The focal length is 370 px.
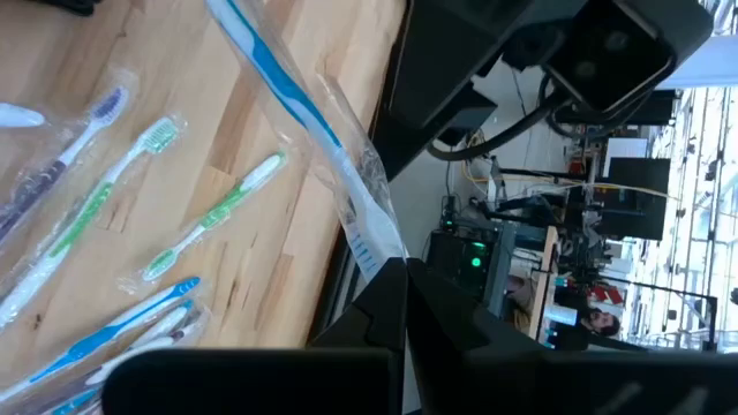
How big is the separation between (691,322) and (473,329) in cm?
446.0

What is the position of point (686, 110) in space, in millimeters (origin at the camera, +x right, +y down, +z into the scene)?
(3300, -1019, 3845)

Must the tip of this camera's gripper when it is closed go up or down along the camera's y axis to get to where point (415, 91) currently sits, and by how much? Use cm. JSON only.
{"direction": "up", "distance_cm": 5.3}

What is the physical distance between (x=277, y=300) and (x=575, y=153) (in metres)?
4.554

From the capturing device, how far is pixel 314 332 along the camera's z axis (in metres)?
0.499

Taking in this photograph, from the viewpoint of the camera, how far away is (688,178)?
144.84 inches

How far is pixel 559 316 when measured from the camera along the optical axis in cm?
294.8

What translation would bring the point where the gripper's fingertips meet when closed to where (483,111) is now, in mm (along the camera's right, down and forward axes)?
(46, -66, 74)

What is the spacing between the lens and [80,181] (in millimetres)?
260

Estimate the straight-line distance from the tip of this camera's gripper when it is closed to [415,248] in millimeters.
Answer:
2751

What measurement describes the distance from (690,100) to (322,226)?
16.142ft

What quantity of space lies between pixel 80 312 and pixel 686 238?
4650 millimetres

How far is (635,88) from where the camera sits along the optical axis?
0.165 meters

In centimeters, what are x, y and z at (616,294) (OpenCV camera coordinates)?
(220.2, 76.9, 330.0)

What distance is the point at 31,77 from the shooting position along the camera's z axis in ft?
0.764

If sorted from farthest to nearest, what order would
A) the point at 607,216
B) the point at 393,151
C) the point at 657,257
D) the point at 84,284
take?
the point at 657,257, the point at 607,216, the point at 84,284, the point at 393,151

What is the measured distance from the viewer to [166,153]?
0.309 meters

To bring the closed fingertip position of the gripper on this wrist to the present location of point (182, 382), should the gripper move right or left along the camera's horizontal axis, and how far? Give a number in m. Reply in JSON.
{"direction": "left", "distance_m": 0.028}

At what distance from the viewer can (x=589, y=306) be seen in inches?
123.85

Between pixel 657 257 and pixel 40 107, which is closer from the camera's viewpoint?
pixel 40 107

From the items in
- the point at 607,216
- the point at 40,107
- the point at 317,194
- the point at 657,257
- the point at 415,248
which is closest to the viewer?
the point at 40,107

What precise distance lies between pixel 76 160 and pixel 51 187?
0.024m

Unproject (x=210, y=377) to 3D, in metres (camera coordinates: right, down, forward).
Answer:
(-0.015, 0.016, 0.035)

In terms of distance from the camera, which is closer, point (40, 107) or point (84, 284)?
point (40, 107)

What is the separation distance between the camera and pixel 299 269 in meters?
0.467

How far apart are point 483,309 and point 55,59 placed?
30.6cm
